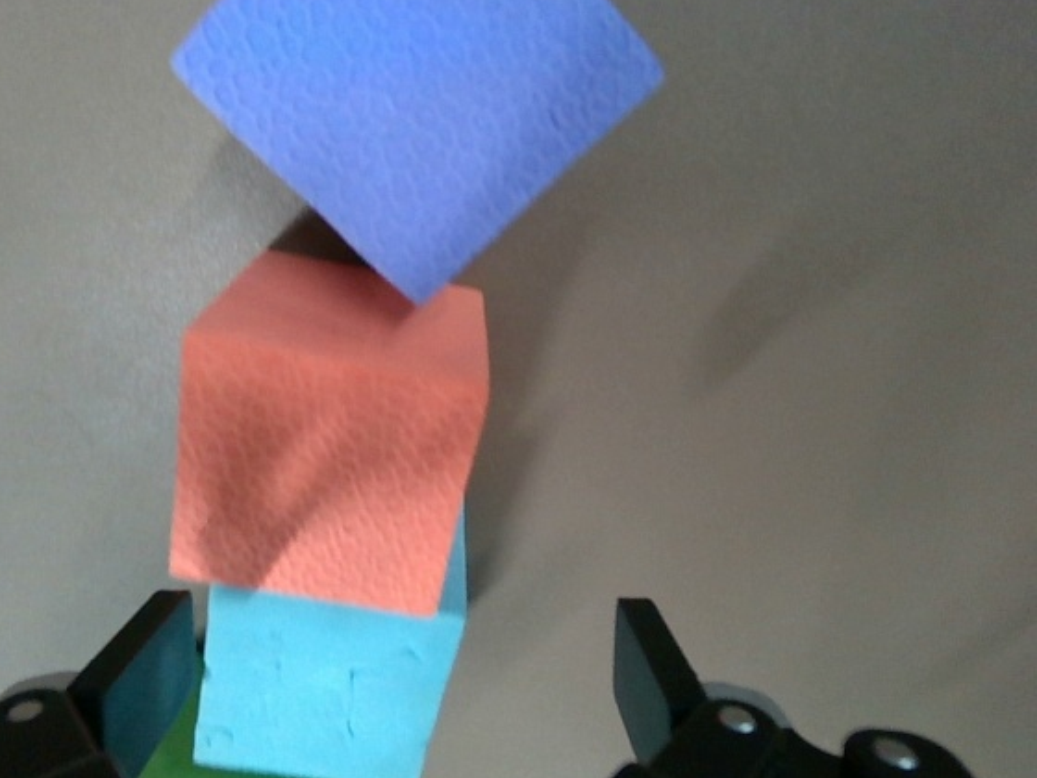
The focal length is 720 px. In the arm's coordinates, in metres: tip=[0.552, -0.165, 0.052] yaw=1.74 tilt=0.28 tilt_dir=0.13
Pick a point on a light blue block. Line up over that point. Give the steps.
Light blue block: pixel (332, 699)
Going straight down, the gripper lands at: (405, 630)
Gap right in the picture ≈ -0.019 m
Gap up in the picture ≈ -0.022 m
Picture right, in the arm's axes = (cos(yaw), sin(yaw)) = (cos(1.74), sin(1.74)) = (-0.168, 0.986)
Picture up, in the arm's axes = (-sin(yaw), cos(yaw)) = (-0.986, -0.168)
Move = gap right × picture right + gap up × picture up = -0.019 × (-0.168, 0.986) + (-0.022) × (-0.986, -0.168) = (0.025, -0.015) m
Goal = tip + move = (0.552, -0.165) + (0.025, -0.015) = (0.577, -0.180) m
Distance to move = √(0.025² + (-0.015)²) = 0.029 m
Lined up before the move (within 0.02 m)? 0.029 ≥ 0.02, so no
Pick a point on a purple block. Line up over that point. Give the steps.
Purple block: pixel (415, 80)
Going straight down, the gripper lands at: (405, 630)
Gap right in the picture ≈ 0.008 m
Gap up in the picture ≈ 0.117 m
Picture right, in the arm's axes = (cos(yaw), sin(yaw)) = (cos(1.74), sin(1.74)) = (-0.168, 0.986)
Picture up, in the arm's axes = (-sin(yaw), cos(yaw)) = (-0.986, -0.168)
Move = gap right × picture right + gap up × picture up = 0.008 × (-0.168, 0.986) + 0.117 × (-0.986, -0.168) = (-0.117, -0.012) m
Goal = tip + move = (0.552, -0.165) + (-0.117, -0.012) = (0.435, -0.177) m
Distance to move = √((-0.117)² + (-0.012)²) = 0.118 m
Lined up before the move (within 0.02 m)? 0.118 ≥ 0.02, so no
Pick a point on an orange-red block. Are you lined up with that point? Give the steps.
Orange-red block: pixel (332, 449)
Going straight down, the gripper lands at: (405, 630)
Gap right in the picture ≈ -0.012 m
Gap up in the picture ≈ 0.050 m
Picture right, in the arm's axes = (cos(yaw), sin(yaw)) = (cos(1.74), sin(1.74)) = (-0.168, 0.986)
Picture up, in the arm's axes = (-sin(yaw), cos(yaw)) = (-0.986, -0.168)
Move = gap right × picture right + gap up × picture up = -0.012 × (-0.168, 0.986) + 0.050 × (-0.986, -0.168) = (-0.047, -0.020) m
Goal = tip + move = (0.552, -0.165) + (-0.047, -0.020) = (0.505, -0.185) m
Distance to move = √((-0.047)² + (-0.020)²) = 0.051 m
Lined up (within 0.02 m)? 0.051 ≥ 0.02, so no
